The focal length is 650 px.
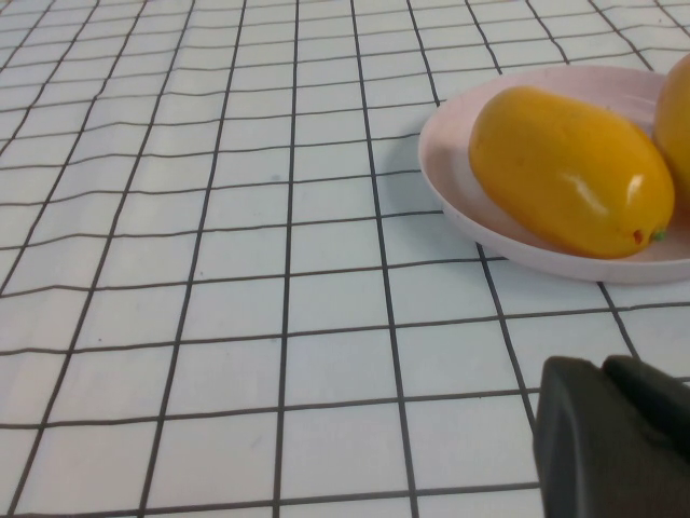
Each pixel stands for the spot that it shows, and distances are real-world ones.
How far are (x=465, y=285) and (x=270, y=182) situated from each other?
0.464 ft

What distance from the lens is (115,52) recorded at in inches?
21.86

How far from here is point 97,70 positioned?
0.531 meters

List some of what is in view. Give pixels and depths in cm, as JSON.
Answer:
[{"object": "pink plate", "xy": [458, 190], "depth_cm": 35.4}]

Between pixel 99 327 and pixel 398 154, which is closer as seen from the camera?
pixel 99 327

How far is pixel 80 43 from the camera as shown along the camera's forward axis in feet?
1.898

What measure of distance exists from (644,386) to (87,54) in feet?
1.853

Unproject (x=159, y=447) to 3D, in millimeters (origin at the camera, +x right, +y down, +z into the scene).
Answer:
(-72, 71, 258)

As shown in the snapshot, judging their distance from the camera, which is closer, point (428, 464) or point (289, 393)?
point (428, 464)

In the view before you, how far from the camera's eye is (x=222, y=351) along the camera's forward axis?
0.292 metres

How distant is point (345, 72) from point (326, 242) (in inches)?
7.56

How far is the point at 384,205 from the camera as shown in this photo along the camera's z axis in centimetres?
35.7

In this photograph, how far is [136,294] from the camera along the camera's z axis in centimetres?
32.5

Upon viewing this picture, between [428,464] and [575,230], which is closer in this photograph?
[428,464]

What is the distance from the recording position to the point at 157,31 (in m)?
0.577

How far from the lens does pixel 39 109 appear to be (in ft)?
1.608

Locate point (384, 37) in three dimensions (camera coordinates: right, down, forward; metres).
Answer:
(0.035, -0.183, 0.519)

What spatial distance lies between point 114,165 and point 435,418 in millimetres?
274
